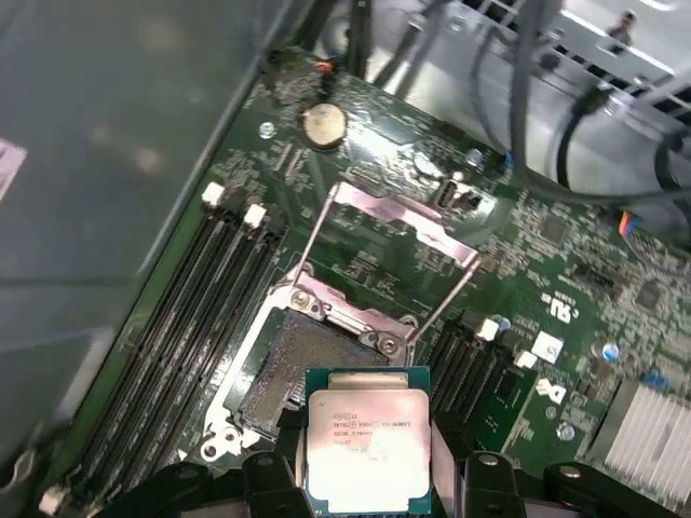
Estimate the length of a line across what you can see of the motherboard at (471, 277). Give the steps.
Actual span ≈ 25.8 cm
Endpoints: (147, 282), (671, 275)
Apparent span = √((671 − 147)² + (282 − 275)²) = 524 px
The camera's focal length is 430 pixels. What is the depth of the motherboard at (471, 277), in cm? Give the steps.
Distance from the camera = focal length × actual span / apparent span = 430 × 25.8 / 524 = 21.2 cm
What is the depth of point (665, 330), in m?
0.212
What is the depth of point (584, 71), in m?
0.221
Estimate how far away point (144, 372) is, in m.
0.198
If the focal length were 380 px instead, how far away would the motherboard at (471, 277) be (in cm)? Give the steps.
Distance from the camera = focal length × actual span / apparent span = 380 × 25.8 / 524 = 18.7 cm
